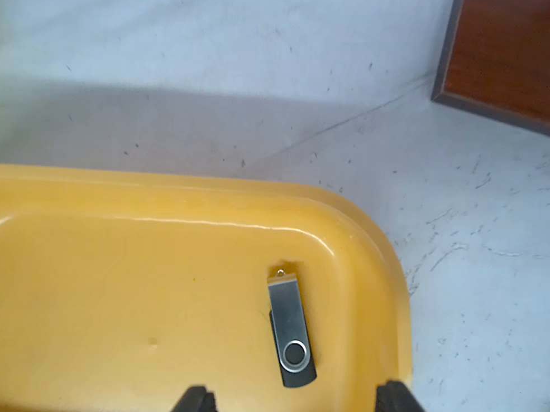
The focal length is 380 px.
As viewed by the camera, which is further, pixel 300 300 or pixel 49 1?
pixel 49 1

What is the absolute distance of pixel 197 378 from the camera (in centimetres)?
21.5

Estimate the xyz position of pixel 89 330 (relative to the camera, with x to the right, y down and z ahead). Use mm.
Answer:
(-103, 64, 217)

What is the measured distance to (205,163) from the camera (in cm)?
22.4

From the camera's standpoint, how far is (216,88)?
227mm

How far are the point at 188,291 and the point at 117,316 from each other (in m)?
0.041

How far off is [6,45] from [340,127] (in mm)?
207

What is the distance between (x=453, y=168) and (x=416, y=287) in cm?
7.0

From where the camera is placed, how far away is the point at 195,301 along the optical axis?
21.7cm

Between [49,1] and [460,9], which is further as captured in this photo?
[49,1]

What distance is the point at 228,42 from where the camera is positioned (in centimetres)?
22.9

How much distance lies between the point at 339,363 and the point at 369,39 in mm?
180

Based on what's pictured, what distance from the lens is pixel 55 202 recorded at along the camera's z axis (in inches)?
8.50

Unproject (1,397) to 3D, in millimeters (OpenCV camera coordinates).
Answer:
(-149, 98, 217)

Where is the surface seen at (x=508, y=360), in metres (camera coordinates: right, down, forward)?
(0.136, 0.083, 0.214)

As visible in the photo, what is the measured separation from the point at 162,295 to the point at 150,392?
49mm

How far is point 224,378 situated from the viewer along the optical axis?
214mm

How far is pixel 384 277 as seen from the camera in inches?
6.21

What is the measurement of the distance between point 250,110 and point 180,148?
47 mm

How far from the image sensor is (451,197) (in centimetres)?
22.0

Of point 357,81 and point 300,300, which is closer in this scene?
point 300,300
